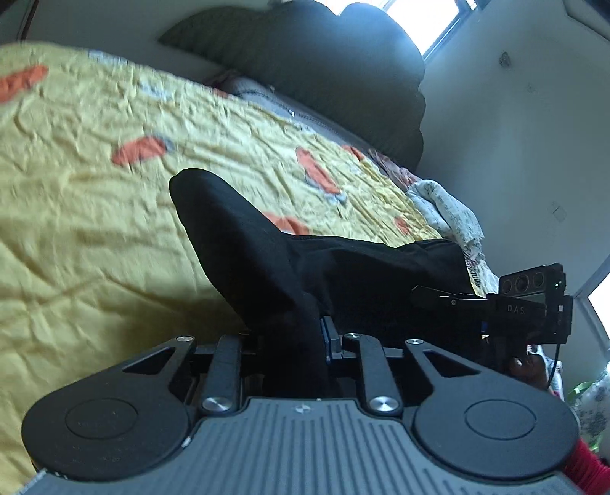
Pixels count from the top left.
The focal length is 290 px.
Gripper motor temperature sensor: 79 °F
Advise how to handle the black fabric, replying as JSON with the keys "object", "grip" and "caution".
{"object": "black fabric", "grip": "pinch firmly but gently near an edge", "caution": "move slowly and avoid pulling it too tight"}
Along the viewing direction, how far away is pixel (462, 84), in mm? Answer in a sentence.
Seen from the camera, pixel (462, 84) lies at a depth of 1707 millimeters.
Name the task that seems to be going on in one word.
Folding
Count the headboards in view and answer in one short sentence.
There is one headboard in view.
In this picture, how far from the camera is the yellow quilt seen at (95, 213), in mm? Answer in a sentence.
The yellow quilt seen at (95, 213) has a depth from the camera of 182 millimeters.
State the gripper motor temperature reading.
79 °F
